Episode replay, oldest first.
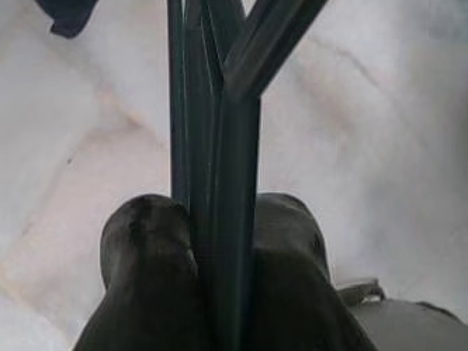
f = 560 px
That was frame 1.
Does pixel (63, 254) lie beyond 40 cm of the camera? Yes.
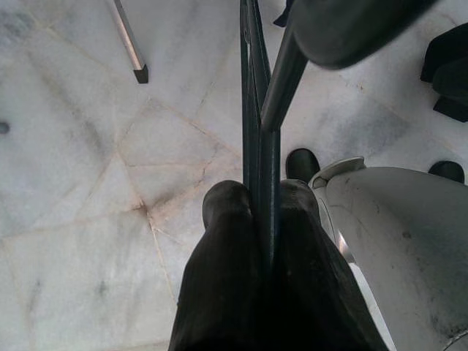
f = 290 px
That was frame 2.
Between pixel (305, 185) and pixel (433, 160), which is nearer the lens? Pixel (305, 185).
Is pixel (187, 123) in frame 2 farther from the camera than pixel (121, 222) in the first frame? Yes.
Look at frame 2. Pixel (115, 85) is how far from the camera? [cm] 62.8 cm.
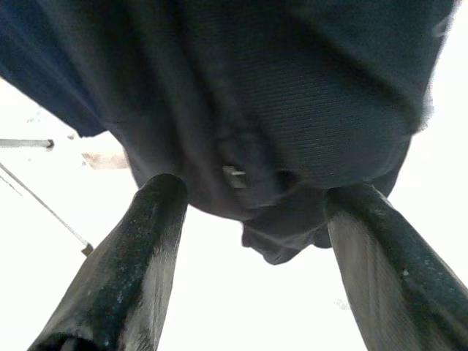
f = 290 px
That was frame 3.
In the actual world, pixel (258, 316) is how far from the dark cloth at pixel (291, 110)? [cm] 70.6 cm.
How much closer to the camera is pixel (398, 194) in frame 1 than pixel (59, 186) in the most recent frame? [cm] 26.5 cm.
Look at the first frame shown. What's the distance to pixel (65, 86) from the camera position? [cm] 64.3 cm.
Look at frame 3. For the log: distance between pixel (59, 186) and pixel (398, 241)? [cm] 103.9 cm.
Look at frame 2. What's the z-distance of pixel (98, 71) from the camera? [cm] 62.7 cm.
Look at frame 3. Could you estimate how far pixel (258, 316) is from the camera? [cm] 68.7 cm.
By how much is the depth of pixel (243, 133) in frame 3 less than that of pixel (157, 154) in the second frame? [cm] 55.8 cm.
